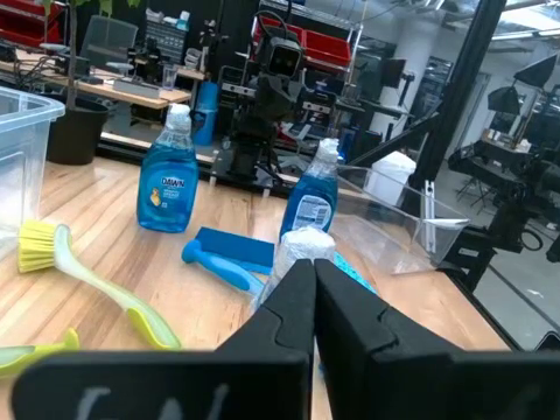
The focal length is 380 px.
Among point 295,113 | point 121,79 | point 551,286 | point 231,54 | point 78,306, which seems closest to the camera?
point 78,306

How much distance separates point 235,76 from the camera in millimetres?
599

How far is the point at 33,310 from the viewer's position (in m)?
0.317

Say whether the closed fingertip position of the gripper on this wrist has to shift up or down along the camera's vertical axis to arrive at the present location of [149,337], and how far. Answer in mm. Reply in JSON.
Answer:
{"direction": "down", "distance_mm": 83}

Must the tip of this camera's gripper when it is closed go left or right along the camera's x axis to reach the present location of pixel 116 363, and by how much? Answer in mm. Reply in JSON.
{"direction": "left", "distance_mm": 26}

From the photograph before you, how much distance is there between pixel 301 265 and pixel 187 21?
5056mm

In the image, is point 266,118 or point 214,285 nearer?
point 214,285

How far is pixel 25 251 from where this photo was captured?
35.2 cm

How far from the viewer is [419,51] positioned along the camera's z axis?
15.371 ft

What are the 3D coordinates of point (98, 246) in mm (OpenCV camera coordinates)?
(-210, 43, 435)

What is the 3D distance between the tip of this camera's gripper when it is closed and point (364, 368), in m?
0.049

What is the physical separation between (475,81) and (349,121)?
140.24 inches

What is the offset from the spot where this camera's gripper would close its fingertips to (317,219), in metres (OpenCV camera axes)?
(0.044, -0.006, 0.438)

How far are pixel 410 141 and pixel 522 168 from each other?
10.79 inches

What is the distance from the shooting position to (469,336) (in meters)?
0.462

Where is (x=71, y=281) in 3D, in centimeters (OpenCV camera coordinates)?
(-20.2, 7.0, 36.5)

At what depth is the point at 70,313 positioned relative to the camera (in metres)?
0.325

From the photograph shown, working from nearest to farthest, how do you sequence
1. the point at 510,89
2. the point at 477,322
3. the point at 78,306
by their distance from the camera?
the point at 78,306 → the point at 477,322 → the point at 510,89

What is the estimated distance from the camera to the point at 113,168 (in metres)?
0.684

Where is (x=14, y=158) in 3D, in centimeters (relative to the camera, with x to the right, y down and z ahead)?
(-23.7, -4.6, 33.5)

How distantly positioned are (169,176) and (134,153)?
308 mm

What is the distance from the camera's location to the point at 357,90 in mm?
4252

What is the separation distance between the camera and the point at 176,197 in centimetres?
49.6

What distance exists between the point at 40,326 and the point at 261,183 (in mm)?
494

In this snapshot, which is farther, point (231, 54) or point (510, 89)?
point (510, 89)

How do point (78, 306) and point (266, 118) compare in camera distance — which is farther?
point (266, 118)

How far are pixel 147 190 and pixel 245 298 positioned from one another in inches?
7.73
